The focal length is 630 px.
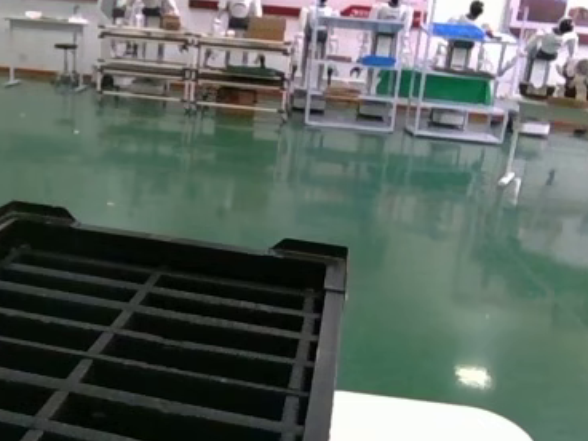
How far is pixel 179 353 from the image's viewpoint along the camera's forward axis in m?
0.45

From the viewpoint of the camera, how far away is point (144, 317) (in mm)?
481

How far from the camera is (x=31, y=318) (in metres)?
0.46

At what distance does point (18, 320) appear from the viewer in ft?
1.50

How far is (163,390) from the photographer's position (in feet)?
1.36

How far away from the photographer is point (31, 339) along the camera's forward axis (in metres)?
0.45

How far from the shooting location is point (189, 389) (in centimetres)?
41.3

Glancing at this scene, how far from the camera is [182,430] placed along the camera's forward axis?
14.71 inches

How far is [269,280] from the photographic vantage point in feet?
1.91

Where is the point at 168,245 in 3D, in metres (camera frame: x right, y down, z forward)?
(-0.117, 0.023, 0.574)
